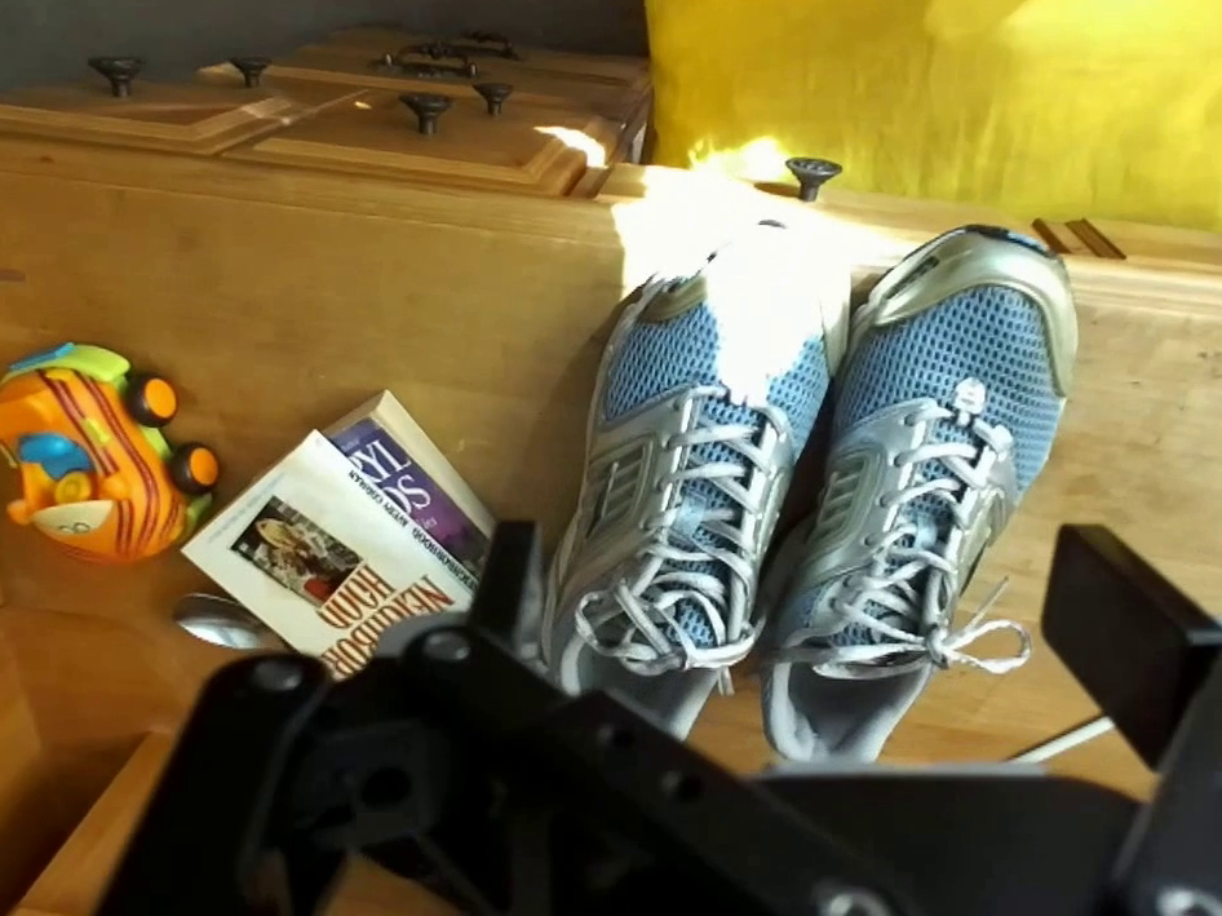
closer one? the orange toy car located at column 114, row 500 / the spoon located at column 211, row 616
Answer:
The orange toy car, by the look of it.
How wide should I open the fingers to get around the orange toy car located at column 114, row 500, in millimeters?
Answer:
85 mm wide.
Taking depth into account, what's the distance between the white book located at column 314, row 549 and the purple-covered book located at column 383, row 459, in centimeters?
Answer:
I'd say 6.3 cm.
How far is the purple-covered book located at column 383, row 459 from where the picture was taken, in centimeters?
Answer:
48.3 cm or so.
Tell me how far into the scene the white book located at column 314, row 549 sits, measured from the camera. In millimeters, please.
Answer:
Somewhere near 497 mm.
